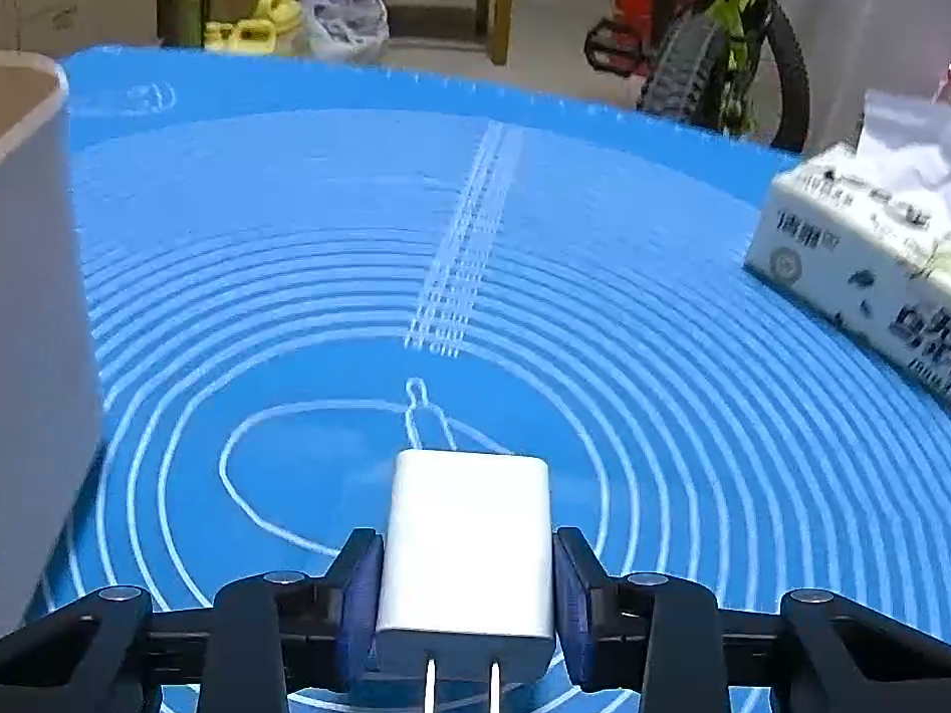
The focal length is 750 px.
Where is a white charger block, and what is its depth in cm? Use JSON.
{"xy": [463, 602], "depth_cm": 12.0}
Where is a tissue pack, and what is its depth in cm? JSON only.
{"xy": [882, 262], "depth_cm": 29.1}
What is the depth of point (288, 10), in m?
1.47
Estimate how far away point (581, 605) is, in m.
0.10
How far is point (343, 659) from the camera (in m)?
0.09
